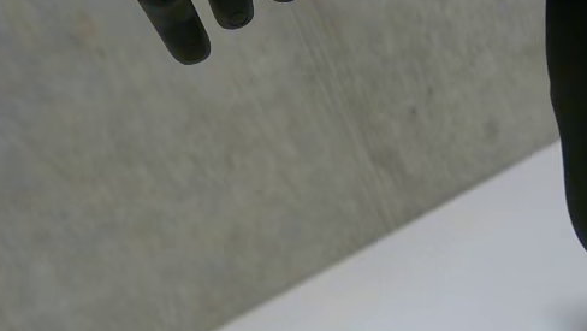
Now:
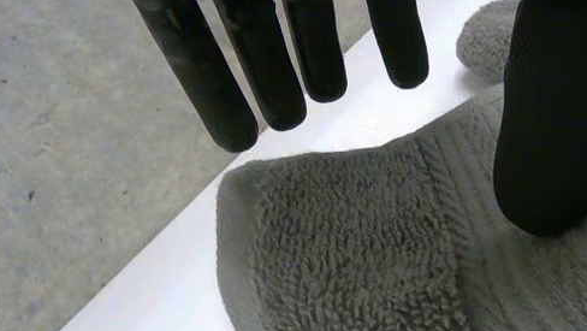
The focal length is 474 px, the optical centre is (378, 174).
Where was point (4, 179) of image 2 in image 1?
[223, 226]
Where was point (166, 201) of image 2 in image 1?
[308, 265]
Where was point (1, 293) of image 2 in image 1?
[199, 293]
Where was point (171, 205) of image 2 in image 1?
[310, 269]
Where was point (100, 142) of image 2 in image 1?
[282, 216]
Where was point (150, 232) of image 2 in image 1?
[291, 283]
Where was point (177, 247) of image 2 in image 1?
[305, 309]
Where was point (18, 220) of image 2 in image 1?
[222, 253]
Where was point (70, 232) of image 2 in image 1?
[246, 268]
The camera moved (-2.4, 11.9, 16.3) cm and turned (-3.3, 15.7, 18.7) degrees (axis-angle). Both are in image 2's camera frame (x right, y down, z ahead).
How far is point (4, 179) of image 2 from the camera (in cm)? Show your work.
In image 1: (223, 226)
Lens distortion: small
Corrected for the turn = (223, 226) rotated by (3.3, -15.7, -18.7) degrees = (91, 280)
Disparity in y = 280 − 179 = 101 px
Pixels from centre = 280 − 174 = 106 px
Depth = (focal length × move down − pixels from centre × move ahead) / disparity = (474 × 11.9 − 106 × 16.3) / 101 = (5640.6 − 1727.8) / 101 = 3912.8 / 101 = 38.7 cm
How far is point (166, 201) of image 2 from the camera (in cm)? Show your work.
In image 1: (308, 265)
Lens distortion: small
Corrected for the turn = (308, 265) rotated by (3.3, -15.7, -18.7) degrees = (202, 283)
Disparity in y = 283 − 201 = 82 px
Pixels from centre = 283 − 174 = 109 px
Depth = (focal length × move down − pixels from centre × move ahead) / disparity = (474 × 11.9 − 109 × 16.3) / 82 = (5640.6 − 1776.7) / 82 = 3863.9 / 82 = 47.1 cm
